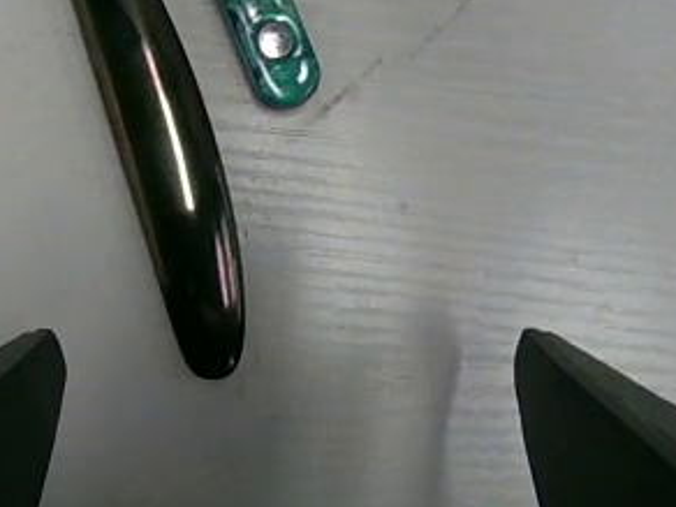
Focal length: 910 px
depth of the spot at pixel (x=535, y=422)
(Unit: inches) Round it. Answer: 6 in.
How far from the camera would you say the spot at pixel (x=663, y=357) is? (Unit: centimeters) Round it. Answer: 18 cm.
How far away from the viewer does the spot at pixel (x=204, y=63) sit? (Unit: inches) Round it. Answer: 7 in.
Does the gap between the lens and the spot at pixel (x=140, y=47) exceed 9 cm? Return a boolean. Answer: True
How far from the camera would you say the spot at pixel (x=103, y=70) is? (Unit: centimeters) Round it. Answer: 16 cm.
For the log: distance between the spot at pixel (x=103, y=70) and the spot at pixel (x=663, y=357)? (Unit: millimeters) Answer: 118 mm.
